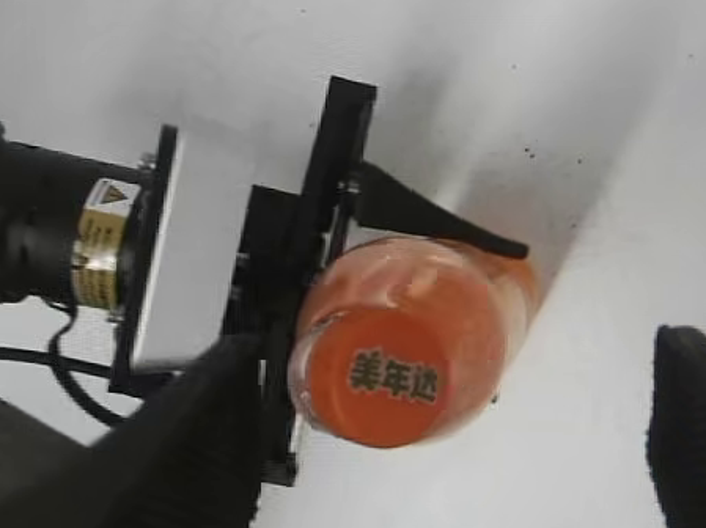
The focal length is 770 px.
Query: Fingertips to the orange cap: how far? Use a full sentence.
Result: Measured at the fingertips, my distance to the orange cap is 46 mm.
Query: Give the along-axis distance from the fingertip plane to the label located at column 110, row 200. Use a full sentence.
Result: Along the tool axis, the label located at column 110, row 200 sits beyond the tool tip by 159 mm.
Query: How far is it, along the gripper's heading, from the fingertips to the bottle? Use a full sentence.
Result: Only counting the approach direction, the bottle is forward of the fingertip plane by 43 mm.
Query: I need to line up with the bottle. How far sideways? Use a full sentence.
Result: For the fingers to line up with the bottle, the hand should shift 8 mm left.
Query: Compared with the jaws, is the label located at column 110, row 200 on the left or the right? Use a full sentence.
Result: The label located at column 110, row 200 is positioned to the gripper's left.
